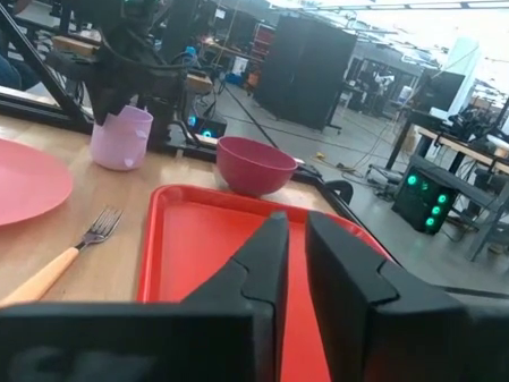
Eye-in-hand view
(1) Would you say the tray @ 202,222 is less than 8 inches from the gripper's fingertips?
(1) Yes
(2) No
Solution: 2
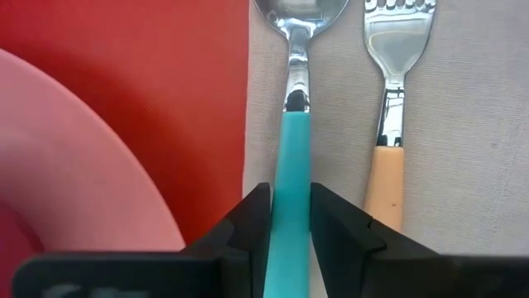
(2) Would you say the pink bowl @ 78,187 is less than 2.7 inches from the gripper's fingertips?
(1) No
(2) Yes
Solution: 1
